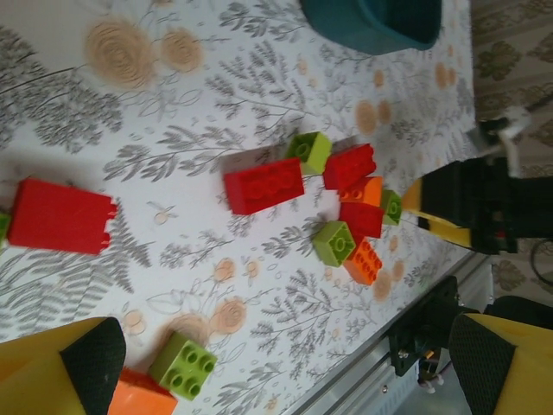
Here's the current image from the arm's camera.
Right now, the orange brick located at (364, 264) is 27 cm from the gripper tips.
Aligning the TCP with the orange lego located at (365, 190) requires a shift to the right.
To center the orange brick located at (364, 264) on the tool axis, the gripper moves 9 cm to the right and 13 cm down.
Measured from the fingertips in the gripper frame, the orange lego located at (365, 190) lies 8 cm to the right, 6 cm down and 24 cm forward.
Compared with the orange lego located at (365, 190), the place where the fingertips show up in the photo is lower.
